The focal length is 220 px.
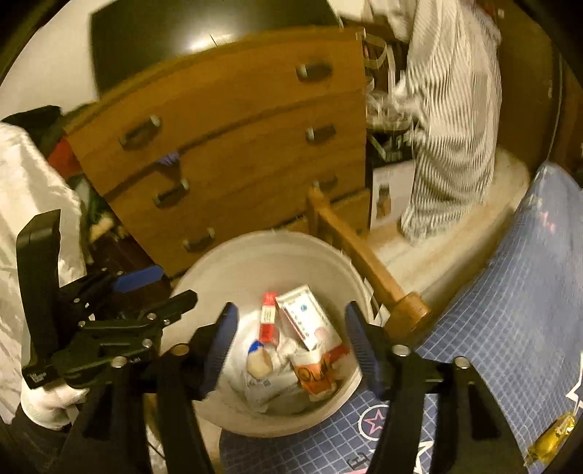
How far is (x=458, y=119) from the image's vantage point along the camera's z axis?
65.6 cm

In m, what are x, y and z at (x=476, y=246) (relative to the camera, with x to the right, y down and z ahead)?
(0.864, -0.020, 0.790)

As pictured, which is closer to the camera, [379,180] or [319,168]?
[319,168]

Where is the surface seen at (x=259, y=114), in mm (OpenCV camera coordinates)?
(-74, -314, 449)

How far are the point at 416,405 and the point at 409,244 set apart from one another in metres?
0.939

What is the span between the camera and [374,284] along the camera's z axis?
25.8cm

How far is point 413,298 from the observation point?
209 millimetres

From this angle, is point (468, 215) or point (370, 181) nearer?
point (370, 181)

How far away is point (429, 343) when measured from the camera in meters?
0.209

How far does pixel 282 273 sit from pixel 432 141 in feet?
2.552

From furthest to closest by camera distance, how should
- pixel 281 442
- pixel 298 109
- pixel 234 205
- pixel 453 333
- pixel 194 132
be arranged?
pixel 234 205 > pixel 298 109 > pixel 194 132 > pixel 453 333 > pixel 281 442

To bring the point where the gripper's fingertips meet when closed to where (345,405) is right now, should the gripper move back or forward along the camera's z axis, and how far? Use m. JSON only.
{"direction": "forward", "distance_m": 0.051}

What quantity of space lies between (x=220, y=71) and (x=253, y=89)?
0.287 ft

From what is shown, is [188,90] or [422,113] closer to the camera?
[188,90]

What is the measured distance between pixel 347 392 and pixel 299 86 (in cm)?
58.0

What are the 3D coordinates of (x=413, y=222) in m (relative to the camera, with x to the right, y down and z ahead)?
(0.534, -0.123, 0.883)

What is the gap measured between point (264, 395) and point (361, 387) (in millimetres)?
163

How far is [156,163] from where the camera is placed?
41.9cm

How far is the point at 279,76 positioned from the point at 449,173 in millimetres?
816

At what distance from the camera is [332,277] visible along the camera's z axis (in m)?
0.278

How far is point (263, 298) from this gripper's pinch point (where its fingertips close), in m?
0.233

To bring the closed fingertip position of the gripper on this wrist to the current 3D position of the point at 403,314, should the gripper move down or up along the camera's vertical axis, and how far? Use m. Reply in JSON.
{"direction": "down", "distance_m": 0.031}

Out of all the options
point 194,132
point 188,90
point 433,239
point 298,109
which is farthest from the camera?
point 433,239

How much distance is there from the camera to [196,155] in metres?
0.455

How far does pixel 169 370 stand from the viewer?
63 mm

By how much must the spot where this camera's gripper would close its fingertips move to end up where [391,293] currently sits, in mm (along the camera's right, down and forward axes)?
(111, 11, 103)

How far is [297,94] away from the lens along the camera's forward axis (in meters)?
0.446
